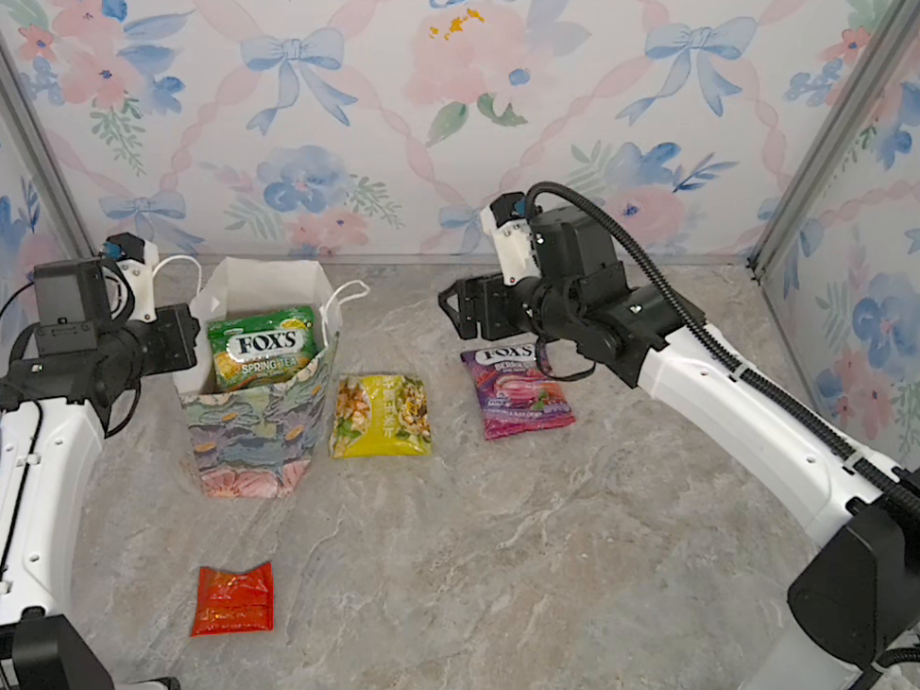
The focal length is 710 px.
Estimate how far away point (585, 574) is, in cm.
88.9
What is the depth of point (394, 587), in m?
0.881
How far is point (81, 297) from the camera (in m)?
0.609
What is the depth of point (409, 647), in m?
0.834
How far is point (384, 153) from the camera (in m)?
1.111
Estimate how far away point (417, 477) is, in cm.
97.0
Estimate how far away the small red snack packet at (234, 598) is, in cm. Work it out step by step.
Real span ≈ 9.5 cm
Edges: (194, 600), (274, 597)
Span in the image = √((274 − 194)² + (600 − 597)²) = 80 px
Depth = focal length × real span / span in the image = 710 × 9.5 / 80 = 84.3 cm
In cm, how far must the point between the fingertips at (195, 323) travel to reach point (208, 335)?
2.4
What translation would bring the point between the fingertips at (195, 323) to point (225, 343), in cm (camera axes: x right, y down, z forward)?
2.9, 2.3, 2.4
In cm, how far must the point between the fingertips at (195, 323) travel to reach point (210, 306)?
5.6
